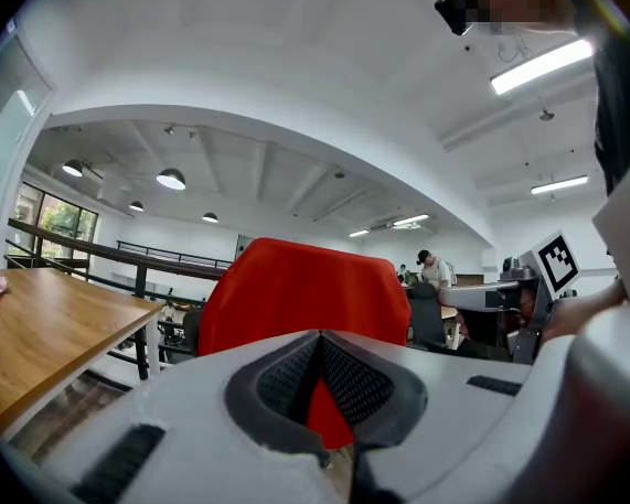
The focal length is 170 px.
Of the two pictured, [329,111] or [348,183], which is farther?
[348,183]

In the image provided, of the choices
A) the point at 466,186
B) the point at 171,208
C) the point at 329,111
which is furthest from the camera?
the point at 171,208

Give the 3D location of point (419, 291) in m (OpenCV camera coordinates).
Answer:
(1.123, 0.431, 1.588)

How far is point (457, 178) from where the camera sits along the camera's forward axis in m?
2.462

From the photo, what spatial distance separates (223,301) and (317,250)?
5.85 inches

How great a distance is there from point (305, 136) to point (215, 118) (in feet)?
2.638

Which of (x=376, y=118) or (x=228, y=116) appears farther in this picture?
(x=376, y=118)

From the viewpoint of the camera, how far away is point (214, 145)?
11.201ft

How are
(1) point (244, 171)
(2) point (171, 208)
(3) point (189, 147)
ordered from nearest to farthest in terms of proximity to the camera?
(3) point (189, 147) < (1) point (244, 171) < (2) point (171, 208)

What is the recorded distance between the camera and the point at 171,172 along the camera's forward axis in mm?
2160

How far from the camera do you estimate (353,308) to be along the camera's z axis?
0.777 ft

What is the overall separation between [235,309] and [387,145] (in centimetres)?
227.9

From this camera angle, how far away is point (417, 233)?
5543 millimetres

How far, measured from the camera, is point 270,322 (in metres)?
0.203

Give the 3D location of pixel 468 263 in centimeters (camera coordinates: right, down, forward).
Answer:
(466.8, 35.5, 399.1)

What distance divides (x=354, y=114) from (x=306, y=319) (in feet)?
7.286

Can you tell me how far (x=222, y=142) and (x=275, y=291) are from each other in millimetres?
4713

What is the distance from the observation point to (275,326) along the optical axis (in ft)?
0.665

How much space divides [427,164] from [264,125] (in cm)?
232.1

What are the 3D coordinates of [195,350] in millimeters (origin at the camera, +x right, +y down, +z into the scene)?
(-251, 208, 279)

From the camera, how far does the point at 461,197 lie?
2.452 m

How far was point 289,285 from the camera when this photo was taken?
22.2cm

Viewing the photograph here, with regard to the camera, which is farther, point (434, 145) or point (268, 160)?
point (268, 160)
